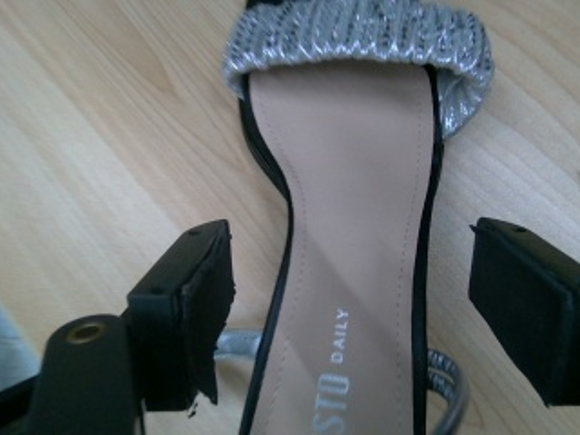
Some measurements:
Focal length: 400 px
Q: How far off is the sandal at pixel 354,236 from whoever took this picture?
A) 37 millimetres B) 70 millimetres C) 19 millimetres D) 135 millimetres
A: D
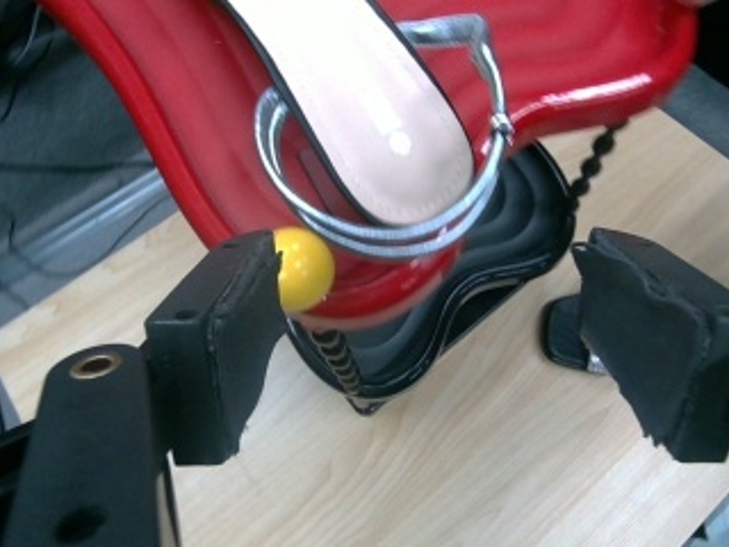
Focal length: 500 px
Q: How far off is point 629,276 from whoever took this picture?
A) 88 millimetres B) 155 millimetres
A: A
